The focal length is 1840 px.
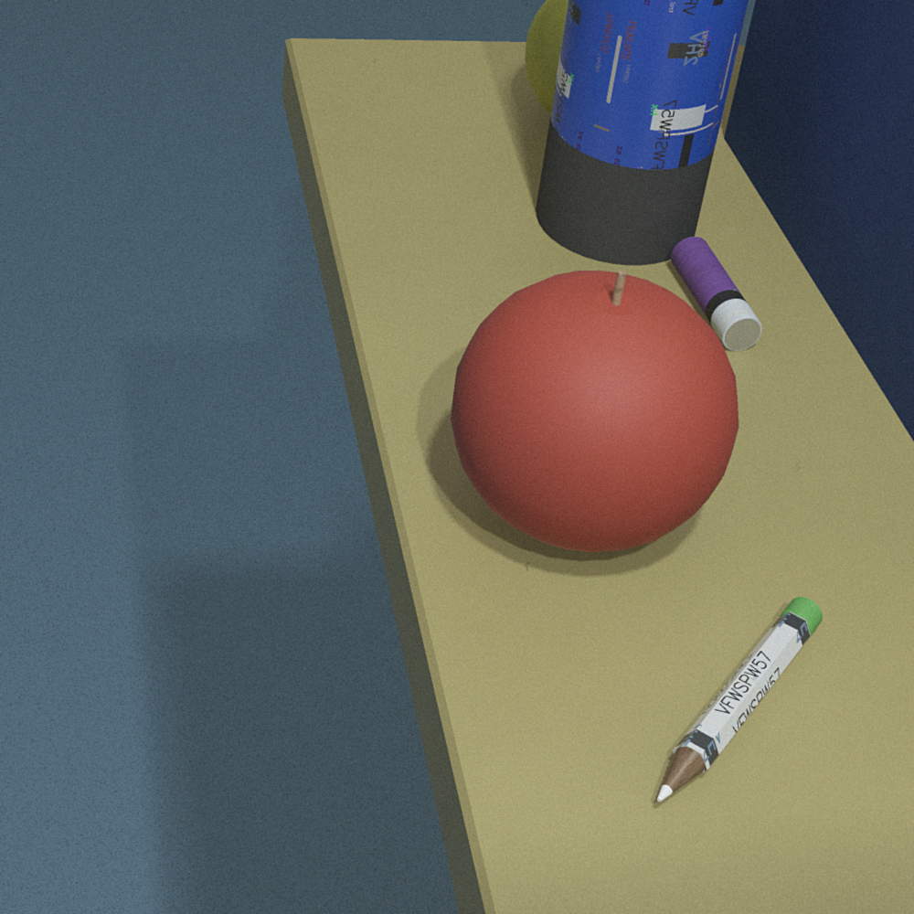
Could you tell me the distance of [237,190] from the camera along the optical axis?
2.29 metres

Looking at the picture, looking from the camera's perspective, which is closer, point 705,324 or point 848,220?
point 705,324

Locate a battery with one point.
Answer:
(716,293)

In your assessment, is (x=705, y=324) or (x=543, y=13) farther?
(x=543, y=13)

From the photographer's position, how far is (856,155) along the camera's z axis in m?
0.63

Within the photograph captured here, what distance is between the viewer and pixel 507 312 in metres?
0.51

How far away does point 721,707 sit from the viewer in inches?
19.06

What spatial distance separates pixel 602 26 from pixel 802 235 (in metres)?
0.12

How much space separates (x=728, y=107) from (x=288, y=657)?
1.01 meters

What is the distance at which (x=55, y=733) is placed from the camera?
1.58 meters

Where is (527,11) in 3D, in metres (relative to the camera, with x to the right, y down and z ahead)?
(0.106, -0.669, 2.760)

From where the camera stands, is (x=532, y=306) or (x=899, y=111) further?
(x=899, y=111)

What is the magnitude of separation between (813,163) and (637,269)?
7.4 cm

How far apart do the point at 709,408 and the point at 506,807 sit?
4.82 inches

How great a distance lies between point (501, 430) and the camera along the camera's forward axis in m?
0.50

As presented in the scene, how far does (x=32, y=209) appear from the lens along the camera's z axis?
7.227ft

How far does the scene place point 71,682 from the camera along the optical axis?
1.63 metres

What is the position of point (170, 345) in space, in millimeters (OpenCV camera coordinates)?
(-316, -122, 2026)
